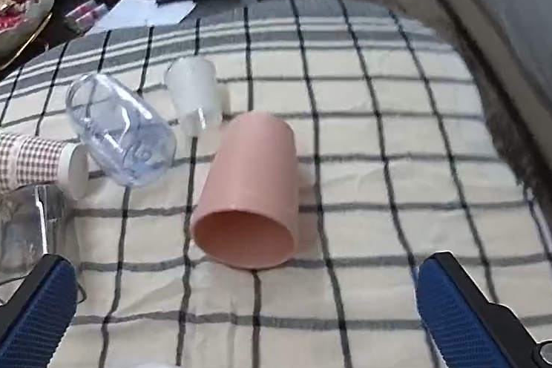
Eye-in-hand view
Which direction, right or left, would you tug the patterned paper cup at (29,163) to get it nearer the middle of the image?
Right.
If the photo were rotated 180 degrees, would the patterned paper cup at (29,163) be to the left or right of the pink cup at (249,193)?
Right.
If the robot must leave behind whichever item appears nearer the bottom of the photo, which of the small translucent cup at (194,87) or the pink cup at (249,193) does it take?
The small translucent cup.
